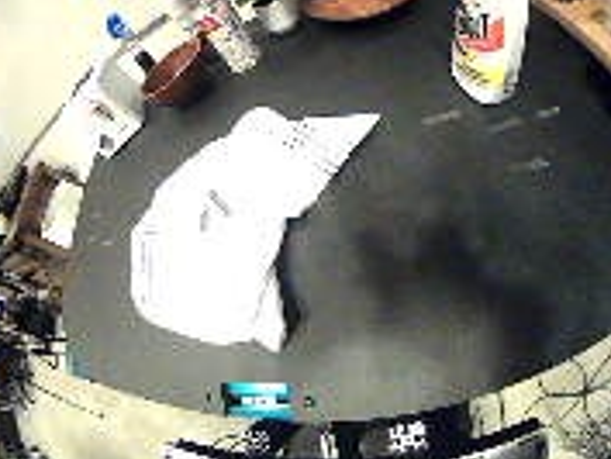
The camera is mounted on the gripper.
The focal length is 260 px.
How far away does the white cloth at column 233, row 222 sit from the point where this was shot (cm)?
28.6 centimetres.
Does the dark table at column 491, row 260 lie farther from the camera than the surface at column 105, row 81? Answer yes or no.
No.
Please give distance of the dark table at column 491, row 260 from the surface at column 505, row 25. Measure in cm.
24.6 centimetres.
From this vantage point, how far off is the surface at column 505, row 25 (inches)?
6.3 inches.
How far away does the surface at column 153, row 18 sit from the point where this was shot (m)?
0.561 metres.
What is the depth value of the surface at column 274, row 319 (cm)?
27.9 centimetres.
